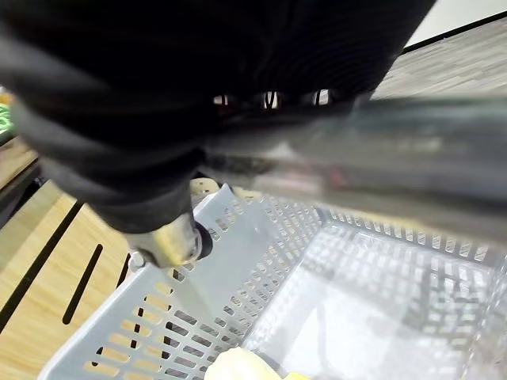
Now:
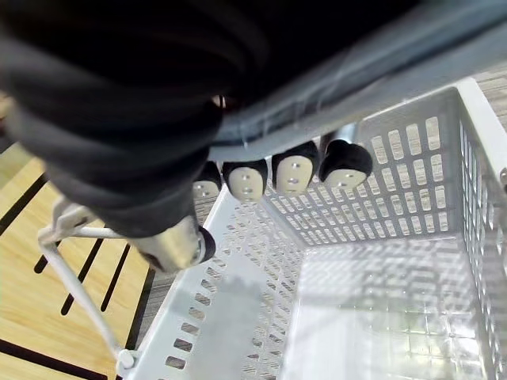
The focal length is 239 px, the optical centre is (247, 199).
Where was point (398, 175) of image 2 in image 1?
hidden
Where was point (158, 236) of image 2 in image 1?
on the gripper
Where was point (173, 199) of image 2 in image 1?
on the gripper
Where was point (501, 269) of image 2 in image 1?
out of view
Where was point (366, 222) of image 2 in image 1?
hidden
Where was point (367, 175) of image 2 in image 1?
moved
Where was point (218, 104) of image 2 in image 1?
on the gripper
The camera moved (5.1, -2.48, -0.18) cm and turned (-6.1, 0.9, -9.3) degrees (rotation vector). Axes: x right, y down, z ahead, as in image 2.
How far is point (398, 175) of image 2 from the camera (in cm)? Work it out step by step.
In image 1: hidden, so can't triangulate
Depth: about 25.7 cm
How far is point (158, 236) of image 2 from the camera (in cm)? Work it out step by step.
In image 1: it moves with the camera, so can't triangulate
Depth: about 7.9 cm
